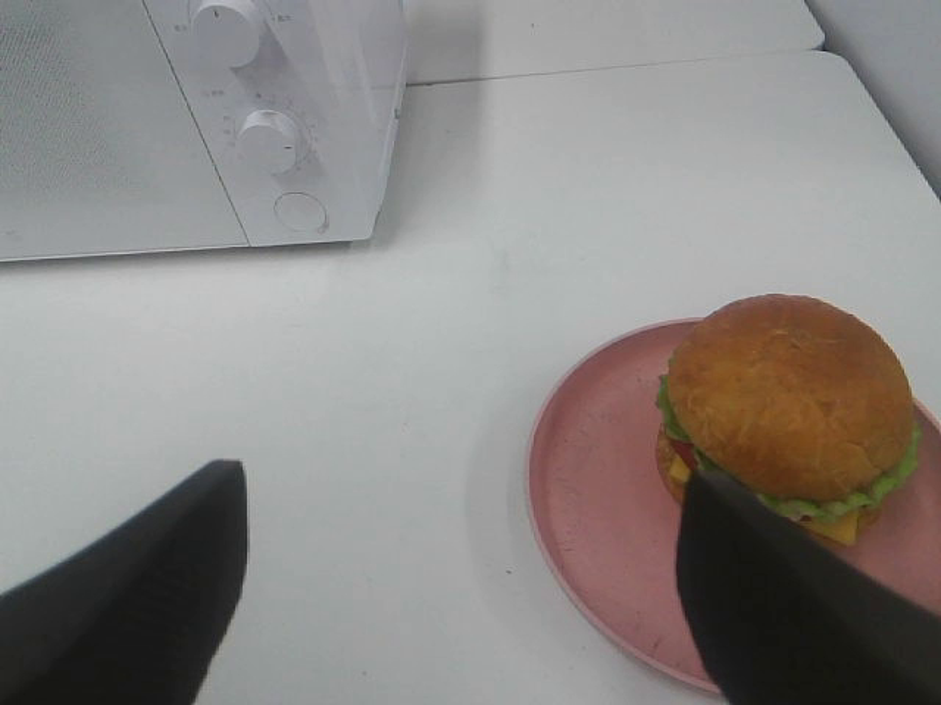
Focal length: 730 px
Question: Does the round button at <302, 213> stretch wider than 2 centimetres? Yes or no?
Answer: Yes.

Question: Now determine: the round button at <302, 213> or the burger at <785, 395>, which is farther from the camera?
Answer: The round button.

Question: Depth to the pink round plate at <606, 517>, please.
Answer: About 37.9 centimetres.

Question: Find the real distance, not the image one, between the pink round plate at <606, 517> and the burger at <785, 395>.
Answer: About 11.7 centimetres.

